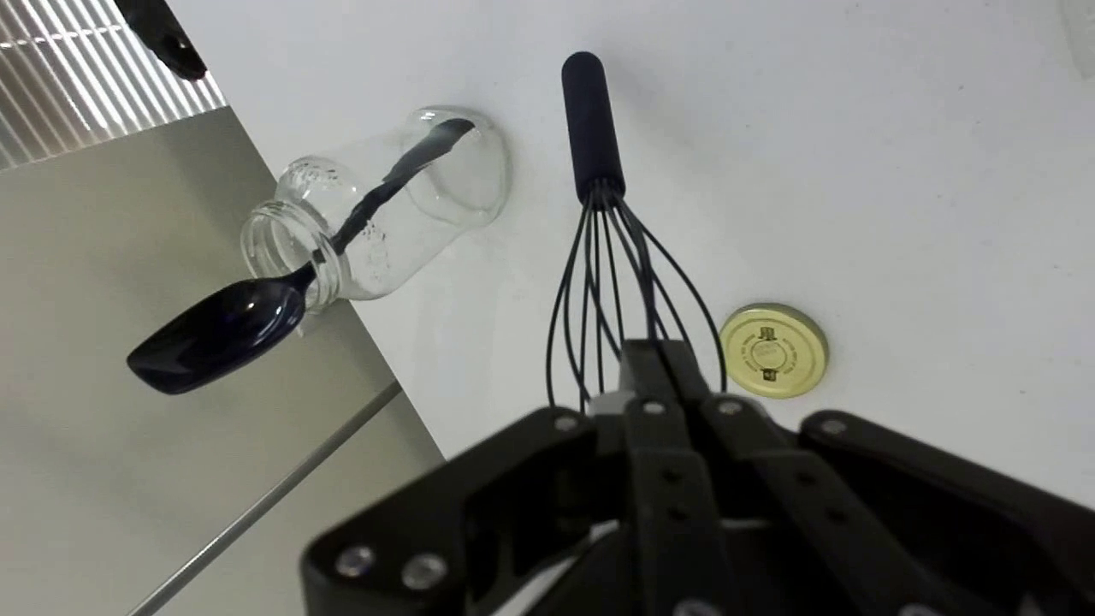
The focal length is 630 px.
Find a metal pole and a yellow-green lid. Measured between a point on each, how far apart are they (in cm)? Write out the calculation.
Metal pole: pixel (207, 554), depth ≈ 60.0 cm
Yellow-green lid: pixel (773, 339), depth ≈ 39.7 cm
Difference across the image ≈ 51.5 cm
Depth difference = 60.0 - 39.7 = 20.3 cm
Straight-line distance = sqrt(difference across the image^2 + depth difference^2) = sqrt(51.5^2 + 20.3^2) = 55.4 cm
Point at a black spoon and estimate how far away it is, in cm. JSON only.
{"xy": [249, 315], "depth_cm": 30.1}
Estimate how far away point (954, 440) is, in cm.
37.9
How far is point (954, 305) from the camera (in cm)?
34.2
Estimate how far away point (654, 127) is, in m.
0.38
